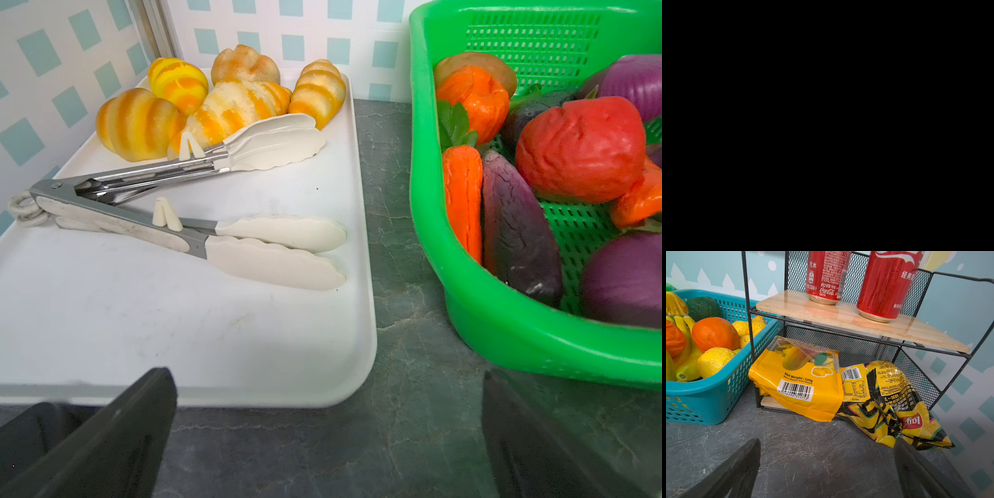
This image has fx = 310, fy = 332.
<question>Along the gripper's forward direction, how far do the fingertips have left to the green basket at x=501, y=327?</question>
<answer>1.7 centimeters</answer>
<question>Looking at the wrist camera feed, what's the up/down separation between the green basket at x=501, y=327 and the gripper's pointing line?</question>
<answer>up by 0.6 centimeters</answer>
<question>Align with the green basket at x=501, y=327: left or right?</question>
<answer>right</answer>
